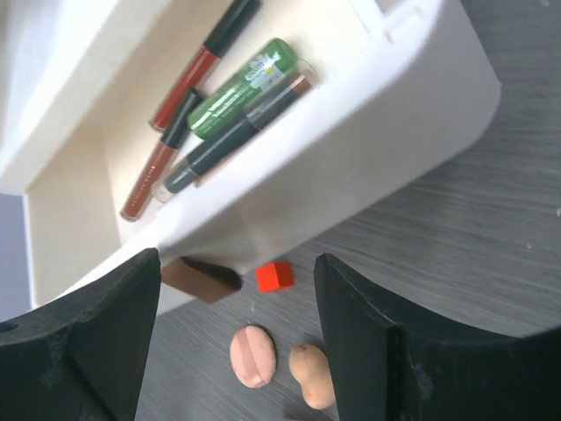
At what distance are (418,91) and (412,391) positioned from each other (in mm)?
76

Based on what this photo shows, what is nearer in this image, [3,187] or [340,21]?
[340,21]

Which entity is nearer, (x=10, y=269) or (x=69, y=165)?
(x=69, y=165)

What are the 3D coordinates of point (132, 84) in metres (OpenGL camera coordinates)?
(-0.116, 0.098, -0.287)

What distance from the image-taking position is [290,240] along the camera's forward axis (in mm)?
178

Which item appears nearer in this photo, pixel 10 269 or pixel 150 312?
pixel 150 312

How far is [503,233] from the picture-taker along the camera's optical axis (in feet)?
0.902

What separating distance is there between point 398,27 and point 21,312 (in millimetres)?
620

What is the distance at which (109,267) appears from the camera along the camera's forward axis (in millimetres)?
158

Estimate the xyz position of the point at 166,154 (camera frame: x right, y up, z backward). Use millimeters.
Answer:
(-73, 36, -237)

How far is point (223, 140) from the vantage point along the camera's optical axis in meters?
0.194

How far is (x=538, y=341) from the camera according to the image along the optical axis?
44 millimetres

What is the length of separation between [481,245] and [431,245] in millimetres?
33

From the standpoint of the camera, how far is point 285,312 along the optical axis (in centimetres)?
37.5

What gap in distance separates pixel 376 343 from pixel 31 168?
8.83 inches

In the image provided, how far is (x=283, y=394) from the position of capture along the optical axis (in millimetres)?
363

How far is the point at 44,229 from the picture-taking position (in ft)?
0.767

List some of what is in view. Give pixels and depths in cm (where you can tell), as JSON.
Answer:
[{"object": "dark tube", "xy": [237, 145]}, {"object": "green tube", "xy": [239, 88], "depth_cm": 18.9}, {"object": "brown handle", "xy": [201, 279], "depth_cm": 16.4}]
